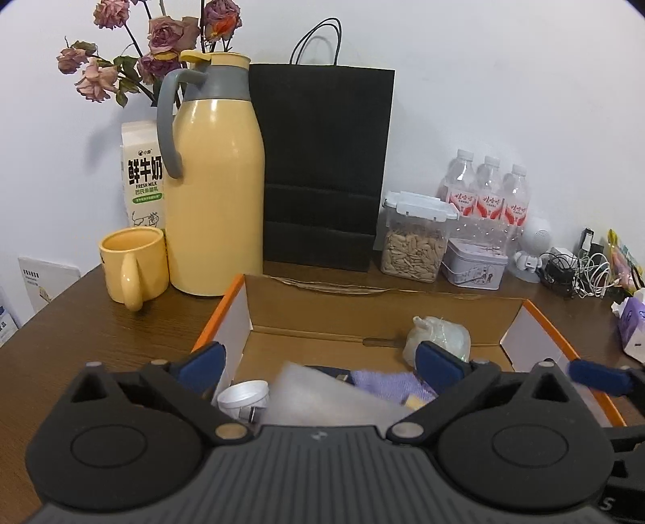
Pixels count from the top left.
(1) dist the point at (x=125, y=186) to the cardboard box located at (x=403, y=310)? Tell me briefly.
Solution: About 0.437 m.
(2) From this vantage point, how far off is the white cup located at (x=245, y=398)? Answer in a sentence.
Solution: The white cup located at (x=245, y=398) sits about 0.202 m away.
(3) Depth reading at the cardboard box located at (x=403, y=310)? Tell me briefly.
Solution: Depth: 0.302 m.
(4) Find the difference in distance from the camera, the point at (x=368, y=24) versus the point at (x=100, y=354). Answer in a sentence.
Solution: It's 0.169 m farther away.
(5) Depth to the point at (x=125, y=186), please. Tell me briefly.
Solution: 0.388 m or so.
(6) How far is the point at (x=350, y=200) away from the white cup located at (x=245, y=398)? Tell me briefly.
Solution: Roughly 0.335 m.
